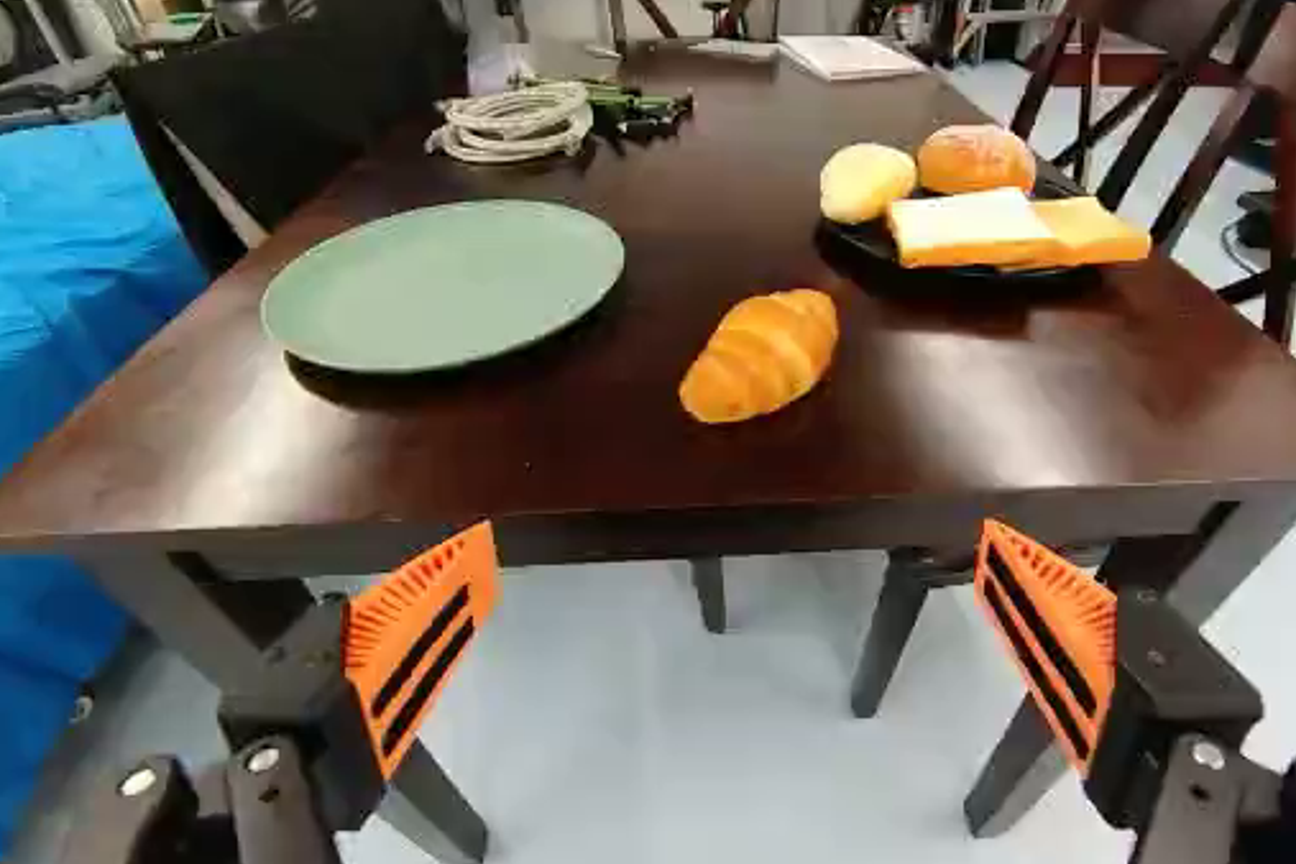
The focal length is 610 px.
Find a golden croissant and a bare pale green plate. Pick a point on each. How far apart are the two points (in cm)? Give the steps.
Golden croissant: at (763, 354), depth ≈ 34.0 cm
Bare pale green plate: at (443, 287), depth ≈ 45.9 cm
Offset across the image ≈ 24.2 cm
Depth offset = 45.9 - 34.0 = 11.9 cm
Total distance = √(offset across the image² + depth offset²) = √(24.2² + 11.9²) = 27.0 cm
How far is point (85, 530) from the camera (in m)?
0.291
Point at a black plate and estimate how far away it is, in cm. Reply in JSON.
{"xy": [1033, 277], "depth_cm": 45.3}
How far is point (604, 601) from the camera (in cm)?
104.2
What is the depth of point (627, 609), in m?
1.031
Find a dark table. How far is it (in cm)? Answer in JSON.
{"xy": [658, 469], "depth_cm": 32.5}
